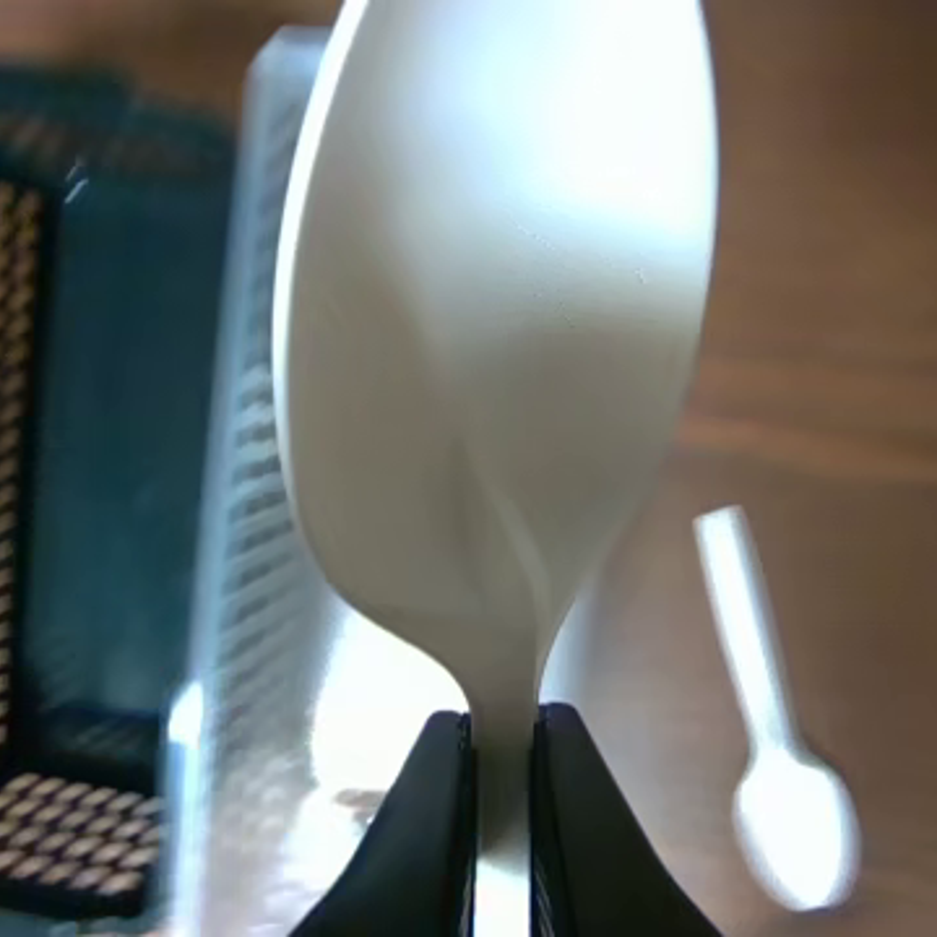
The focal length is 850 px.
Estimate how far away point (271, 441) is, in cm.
30.5
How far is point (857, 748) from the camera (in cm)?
35.4
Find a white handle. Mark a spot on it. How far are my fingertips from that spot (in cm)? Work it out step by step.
Where the fingertips would meet: pixel (482, 774), depth ≈ 9.5 cm
White handle: pixel (743, 615), depth ≈ 35.5 cm
Forward = object depth - fingertip depth = 35.5 - 9.5 = 26.0 cm
Right of the fingertips ≈ 10.9 cm
Down from the fingertips ≈ 2.9 cm
Straight-line distance = √(forward² + right² + down²) = √(26.0² + 10.9² + 2.9²) = 28.3 cm
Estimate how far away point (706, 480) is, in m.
0.351
